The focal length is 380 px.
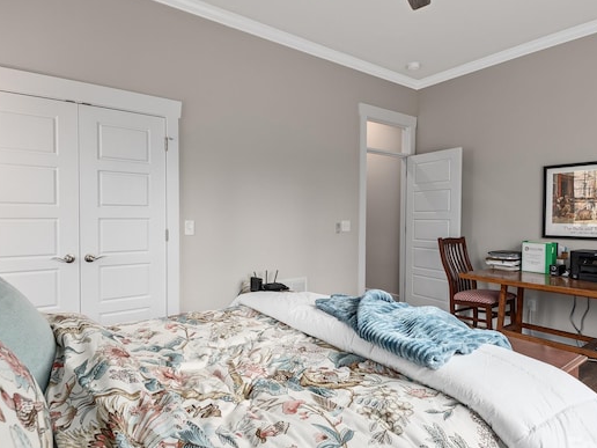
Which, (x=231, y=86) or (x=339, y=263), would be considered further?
(x=339, y=263)

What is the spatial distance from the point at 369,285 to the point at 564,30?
384cm

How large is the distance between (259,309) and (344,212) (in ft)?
8.01

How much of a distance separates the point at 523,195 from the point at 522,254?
25.3 inches

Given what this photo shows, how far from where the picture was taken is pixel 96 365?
0.96 m

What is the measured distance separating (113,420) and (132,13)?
123 inches

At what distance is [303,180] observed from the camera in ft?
12.9

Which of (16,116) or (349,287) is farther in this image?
(349,287)

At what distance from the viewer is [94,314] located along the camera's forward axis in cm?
287

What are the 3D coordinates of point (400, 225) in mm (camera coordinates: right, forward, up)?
(1367, 5008, -16)

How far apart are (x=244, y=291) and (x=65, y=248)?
1.46 metres

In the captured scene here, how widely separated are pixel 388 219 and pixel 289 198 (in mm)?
2255

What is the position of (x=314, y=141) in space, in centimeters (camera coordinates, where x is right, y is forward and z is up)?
(17, 400, 86)

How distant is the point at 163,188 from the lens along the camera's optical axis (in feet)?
10.2

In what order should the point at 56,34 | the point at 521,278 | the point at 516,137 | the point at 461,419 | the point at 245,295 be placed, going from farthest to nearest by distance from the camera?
the point at 516,137, the point at 521,278, the point at 56,34, the point at 245,295, the point at 461,419

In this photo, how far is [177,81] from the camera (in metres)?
3.21

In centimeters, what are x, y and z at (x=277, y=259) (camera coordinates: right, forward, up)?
(-20, 376, -35)

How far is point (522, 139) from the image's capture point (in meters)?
3.86

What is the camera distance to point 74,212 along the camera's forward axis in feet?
9.11

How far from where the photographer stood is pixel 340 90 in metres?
4.19

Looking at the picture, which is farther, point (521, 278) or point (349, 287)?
point (349, 287)

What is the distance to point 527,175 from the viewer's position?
3.82 metres

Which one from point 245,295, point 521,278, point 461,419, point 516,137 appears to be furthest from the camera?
point 516,137
